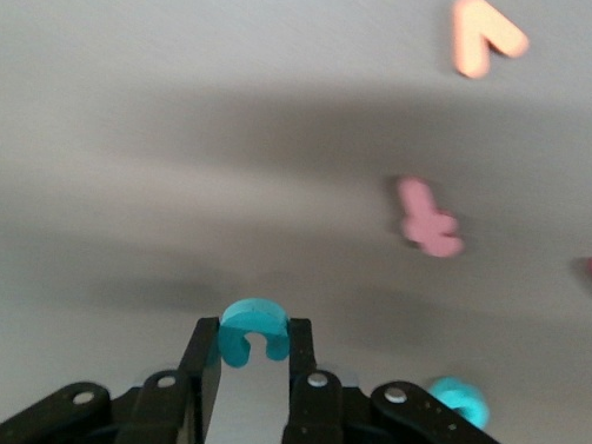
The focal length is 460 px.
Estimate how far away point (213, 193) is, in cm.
18.1
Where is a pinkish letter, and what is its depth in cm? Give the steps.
Pixel: (427, 219)
Edges: (396, 187), (452, 255)
Size in pixels = sqrt((452 - 396)**2 + (255 - 187)**2) = 88 px
True size ~ 3.4 cm
Depth = focal length * true size / size in pixels = 460 * 3.4 / 88 = 17.8 cm
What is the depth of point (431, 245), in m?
0.174
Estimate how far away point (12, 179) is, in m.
0.185
